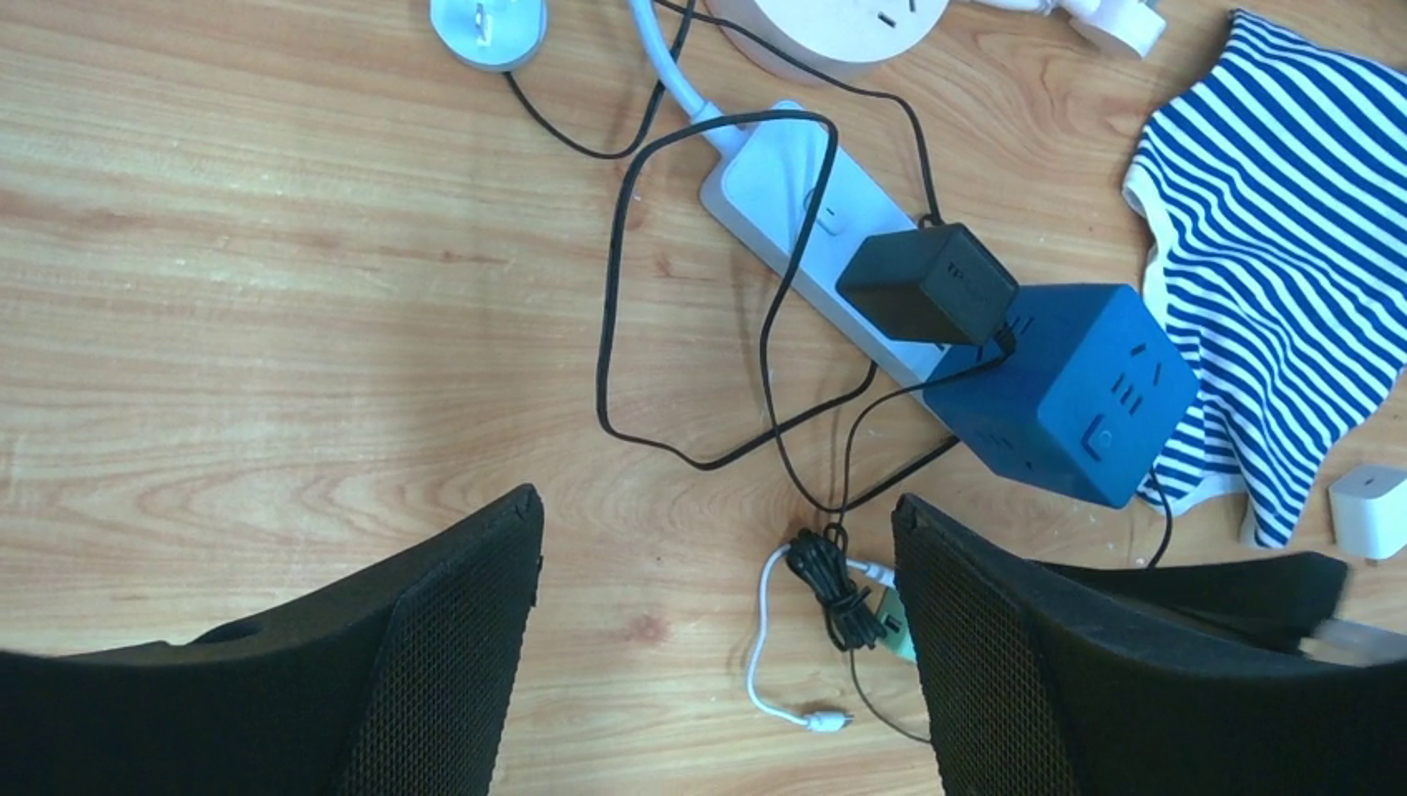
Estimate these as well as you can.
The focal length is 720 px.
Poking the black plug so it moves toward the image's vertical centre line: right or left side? right
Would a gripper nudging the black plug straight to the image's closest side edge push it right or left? right
